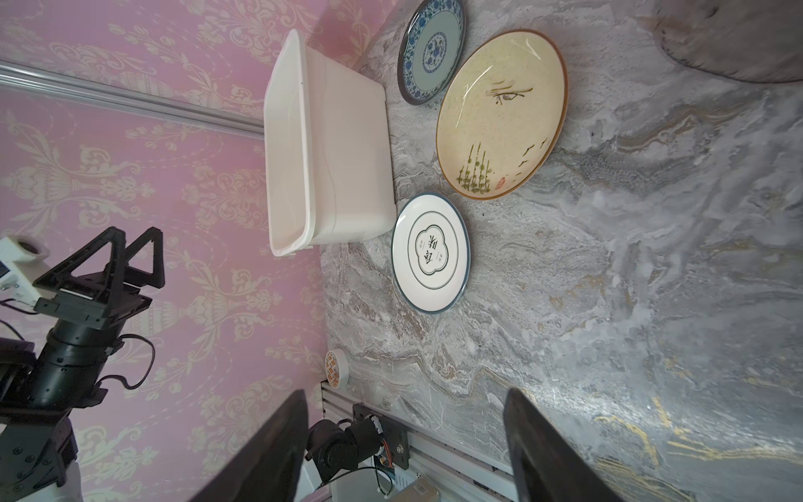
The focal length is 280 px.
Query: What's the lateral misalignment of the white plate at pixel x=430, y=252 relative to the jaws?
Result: Measured left/right from the fingertips, the white plate at pixel x=430, y=252 sits 0.045m right.
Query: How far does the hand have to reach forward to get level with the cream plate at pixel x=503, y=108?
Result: Along the gripper's pointing direction, the cream plate at pixel x=503, y=108 lies ahead of the fingertips by 0.327m.
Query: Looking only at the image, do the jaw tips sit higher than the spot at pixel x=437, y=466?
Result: Yes.
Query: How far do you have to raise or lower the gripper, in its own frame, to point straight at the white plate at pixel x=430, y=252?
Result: In the tool frame, the vertical correction needed to align with the white plate at pixel x=430, y=252 is 0.126m down.
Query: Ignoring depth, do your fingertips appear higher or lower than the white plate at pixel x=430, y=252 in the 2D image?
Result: The fingertips are lower in the 2D image.
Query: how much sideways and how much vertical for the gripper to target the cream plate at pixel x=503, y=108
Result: Getting the TCP in line with the cream plate at pixel x=503, y=108 takes 0.125m right and 0.074m up.
